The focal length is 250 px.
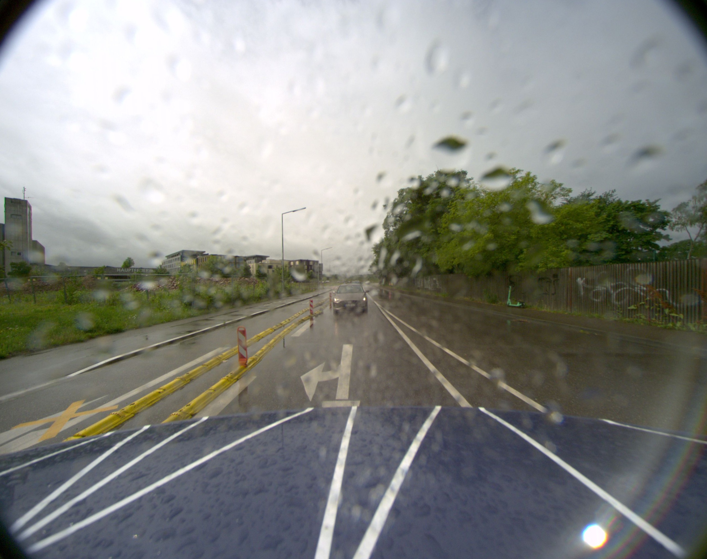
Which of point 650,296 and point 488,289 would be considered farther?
point 488,289

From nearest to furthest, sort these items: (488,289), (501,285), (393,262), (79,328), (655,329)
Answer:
(79,328)
(655,329)
(501,285)
(488,289)
(393,262)

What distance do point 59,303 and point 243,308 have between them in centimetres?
1181

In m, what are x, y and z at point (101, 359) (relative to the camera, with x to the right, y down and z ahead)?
(-5.61, 1.70, 5.50)

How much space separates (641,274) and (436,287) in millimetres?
17096

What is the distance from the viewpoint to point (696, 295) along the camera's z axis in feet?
23.0

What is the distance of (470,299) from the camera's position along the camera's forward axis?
1892 cm

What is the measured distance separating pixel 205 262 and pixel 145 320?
63.1 meters

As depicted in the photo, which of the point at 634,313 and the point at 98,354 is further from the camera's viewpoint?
the point at 634,313

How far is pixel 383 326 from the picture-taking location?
8.93 meters

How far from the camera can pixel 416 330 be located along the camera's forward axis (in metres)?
8.27

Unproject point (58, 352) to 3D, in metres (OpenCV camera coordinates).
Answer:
(-7.25, 1.71, 6.08)

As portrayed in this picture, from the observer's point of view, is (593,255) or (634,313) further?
(593,255)

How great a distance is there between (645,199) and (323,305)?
2412 inches

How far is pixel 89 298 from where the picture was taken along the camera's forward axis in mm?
15540

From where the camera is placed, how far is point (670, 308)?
24.8 ft

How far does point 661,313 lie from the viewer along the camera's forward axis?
7.81 m

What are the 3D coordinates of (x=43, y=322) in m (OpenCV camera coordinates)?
(-12.29, 1.57, 9.79)

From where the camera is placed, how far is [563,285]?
11268 mm

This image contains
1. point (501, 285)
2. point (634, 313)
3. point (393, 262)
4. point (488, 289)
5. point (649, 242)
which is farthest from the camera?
point (649, 242)

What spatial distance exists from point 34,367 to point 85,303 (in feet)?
47.3

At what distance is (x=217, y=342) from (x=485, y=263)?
47.7 ft

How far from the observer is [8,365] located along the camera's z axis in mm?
5186
